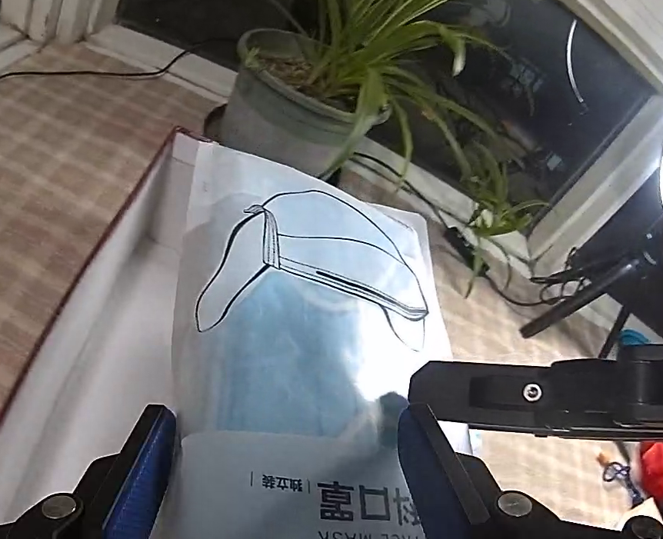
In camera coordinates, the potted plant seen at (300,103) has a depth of 37 cm.
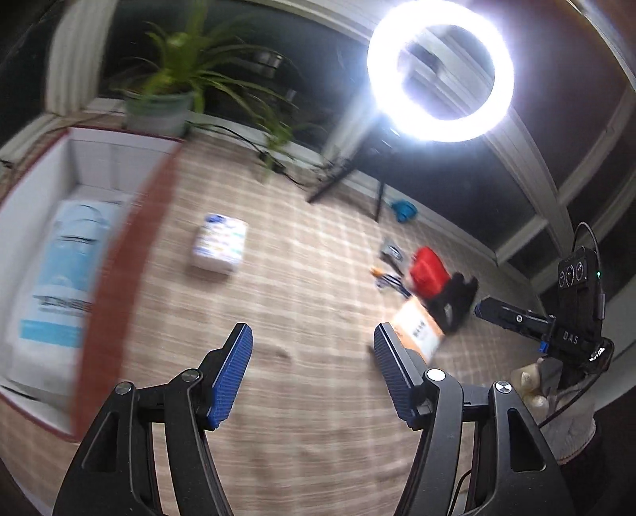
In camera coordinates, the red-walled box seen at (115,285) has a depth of 14 cm.
